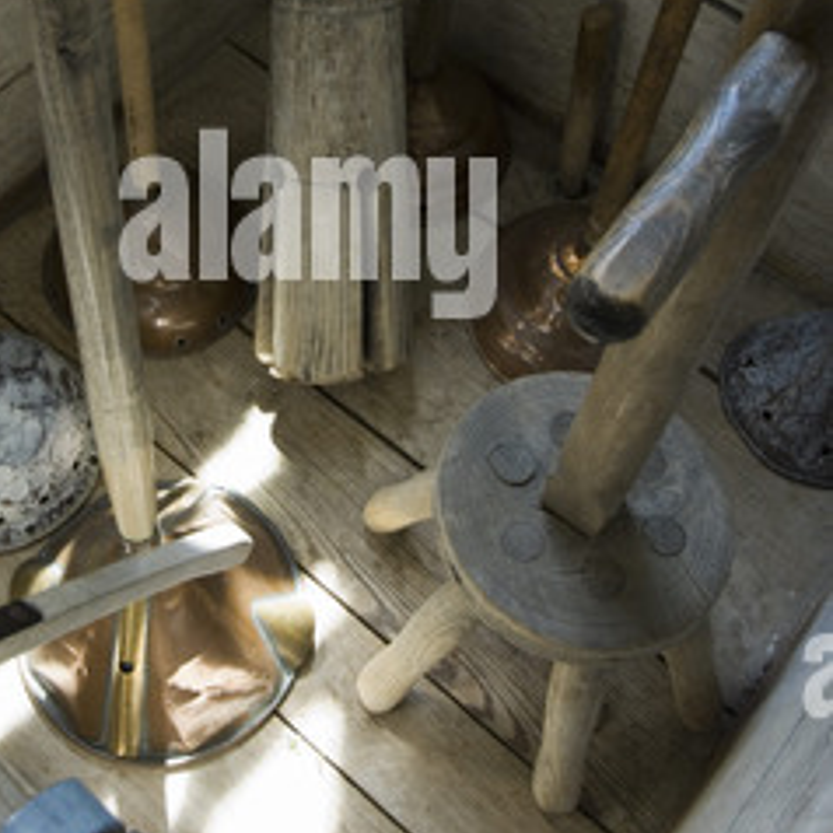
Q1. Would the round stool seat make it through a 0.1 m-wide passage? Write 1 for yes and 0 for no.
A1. 0

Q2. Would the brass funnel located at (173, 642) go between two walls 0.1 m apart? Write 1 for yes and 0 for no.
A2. 0

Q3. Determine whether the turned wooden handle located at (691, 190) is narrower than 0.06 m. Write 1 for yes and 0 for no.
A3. 1

